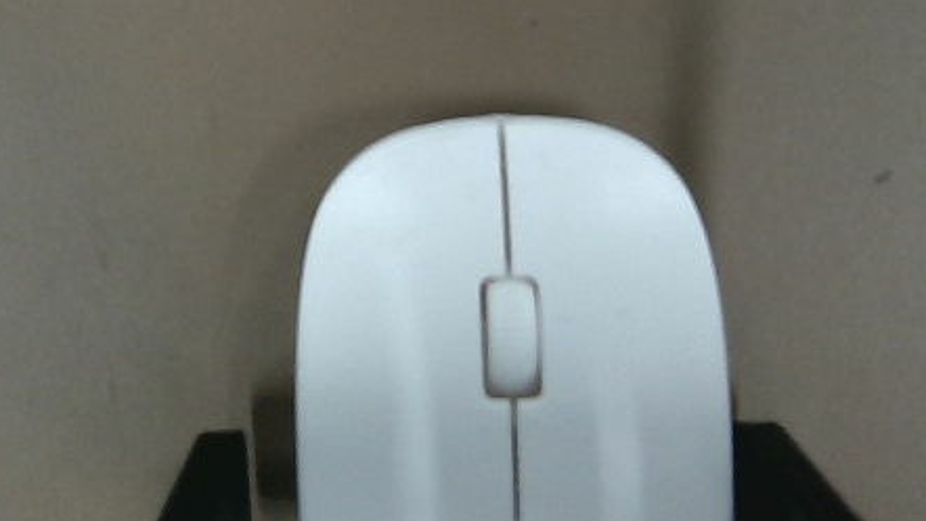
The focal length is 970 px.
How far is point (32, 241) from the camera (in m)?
0.15
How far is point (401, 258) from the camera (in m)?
0.13
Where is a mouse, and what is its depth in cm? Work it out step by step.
Pixel: (514, 386)
Opposite edges: (296, 365), (725, 365)
Span in the image = 725 - 296 = 429 px
Actual span ~ 5.7 cm
Depth = focal length * actual span / span in the image = 970 * 5.7 / 429 = 12.9 cm
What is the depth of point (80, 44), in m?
0.15
